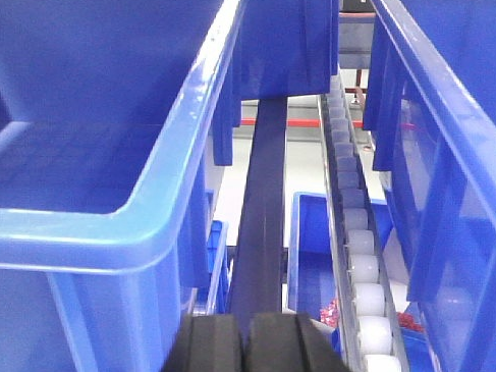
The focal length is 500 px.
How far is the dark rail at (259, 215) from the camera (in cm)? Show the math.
True size ≈ 3.8 cm
Endpoints: (240, 215), (283, 216)
Size in pixels = √((283 − 240)² + (216 − 215)²) = 43 px
Distance from the camera = focal length × true size / size in pixels = 500 × 3.8 / 43 = 44.2 cm
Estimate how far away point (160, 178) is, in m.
0.196
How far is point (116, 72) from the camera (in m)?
0.584
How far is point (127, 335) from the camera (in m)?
0.203
